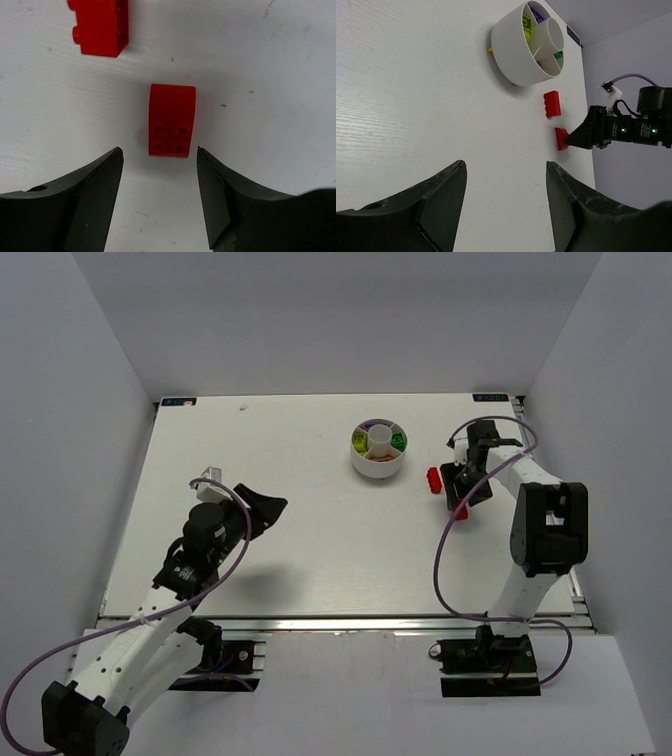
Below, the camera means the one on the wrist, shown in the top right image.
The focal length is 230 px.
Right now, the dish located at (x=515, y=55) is 30.6 cm from the gripper tips.
